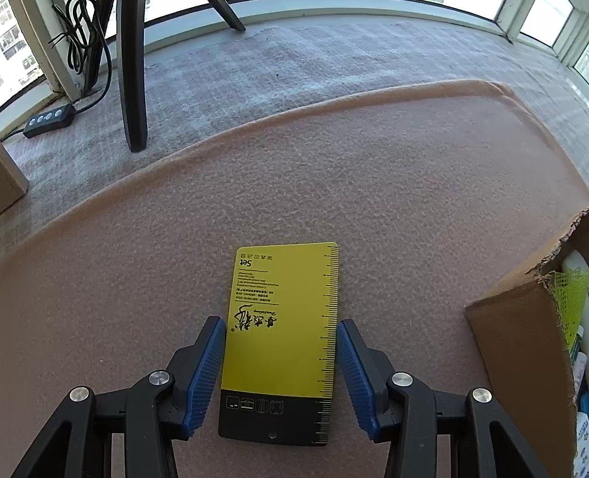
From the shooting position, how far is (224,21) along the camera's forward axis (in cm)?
24.2

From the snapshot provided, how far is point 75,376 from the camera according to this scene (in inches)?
4.18

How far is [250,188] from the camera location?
159mm

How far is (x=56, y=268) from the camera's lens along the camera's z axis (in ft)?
0.424

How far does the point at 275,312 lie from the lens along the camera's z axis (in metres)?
0.124

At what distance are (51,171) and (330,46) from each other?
289 millimetres

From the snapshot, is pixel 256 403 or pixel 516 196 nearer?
pixel 256 403

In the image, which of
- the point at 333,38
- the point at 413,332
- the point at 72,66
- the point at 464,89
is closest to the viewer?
the point at 413,332

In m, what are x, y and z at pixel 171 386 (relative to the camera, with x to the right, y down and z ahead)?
(-0.037, 0.044, 0.070)

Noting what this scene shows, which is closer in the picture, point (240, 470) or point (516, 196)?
point (240, 470)

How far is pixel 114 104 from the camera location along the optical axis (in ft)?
0.633

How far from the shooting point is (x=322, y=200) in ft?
0.525

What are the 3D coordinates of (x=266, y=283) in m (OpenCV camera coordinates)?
(-0.013, 0.021, 0.130)

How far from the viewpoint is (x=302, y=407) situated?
4.22 inches

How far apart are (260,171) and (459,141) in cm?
16.6

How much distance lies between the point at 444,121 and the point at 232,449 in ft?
0.903

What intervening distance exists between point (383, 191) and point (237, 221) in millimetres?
90

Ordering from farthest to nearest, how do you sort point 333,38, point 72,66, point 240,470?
point 333,38, point 72,66, point 240,470

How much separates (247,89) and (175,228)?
0.428 ft

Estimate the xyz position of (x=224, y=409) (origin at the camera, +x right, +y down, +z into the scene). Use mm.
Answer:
(-30, 75, 105)

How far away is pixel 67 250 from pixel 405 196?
216 mm

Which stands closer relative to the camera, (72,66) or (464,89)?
(72,66)

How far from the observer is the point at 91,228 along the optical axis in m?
0.142
